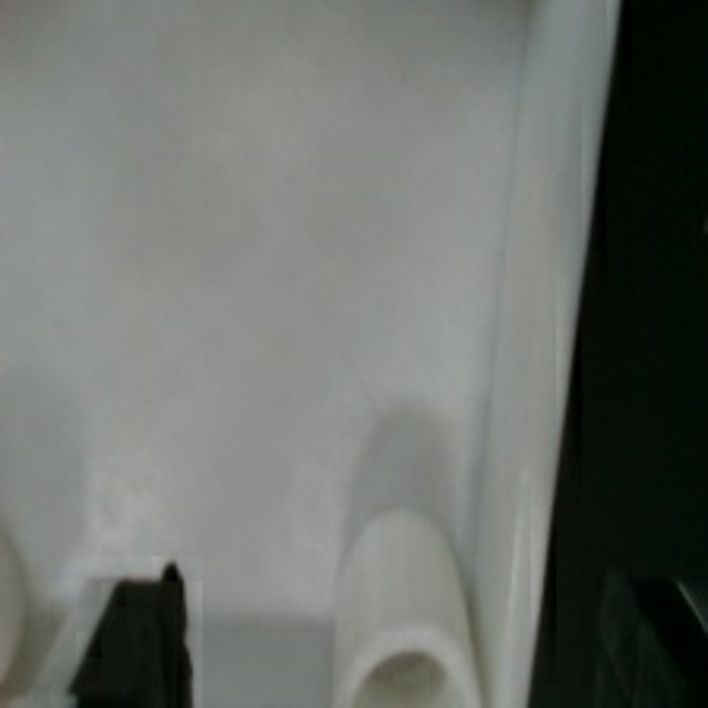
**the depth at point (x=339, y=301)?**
~11.7 cm

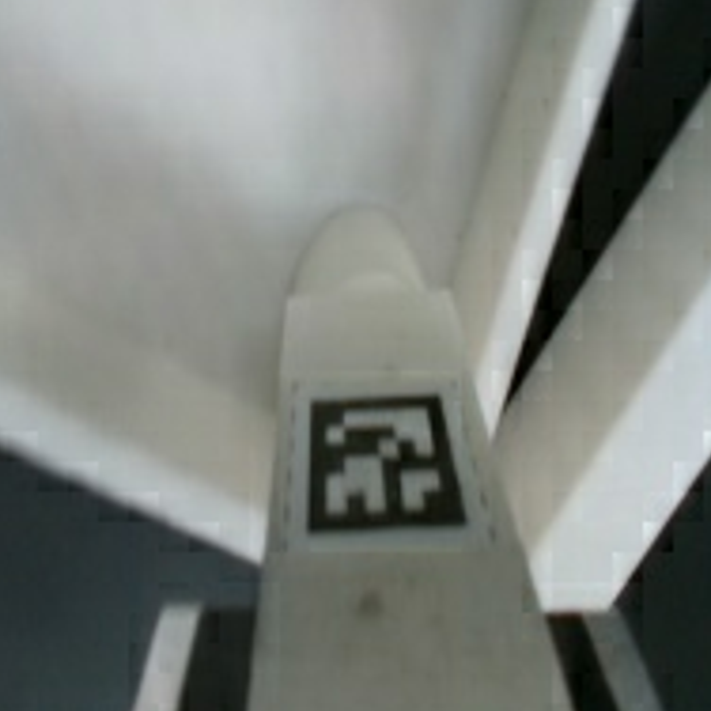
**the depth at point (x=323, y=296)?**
~10.0 cm

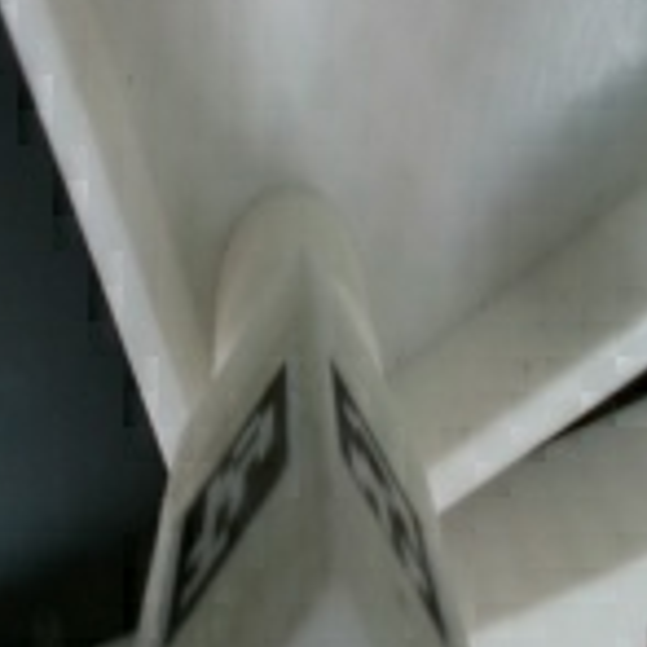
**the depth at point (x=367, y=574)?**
~6.7 cm

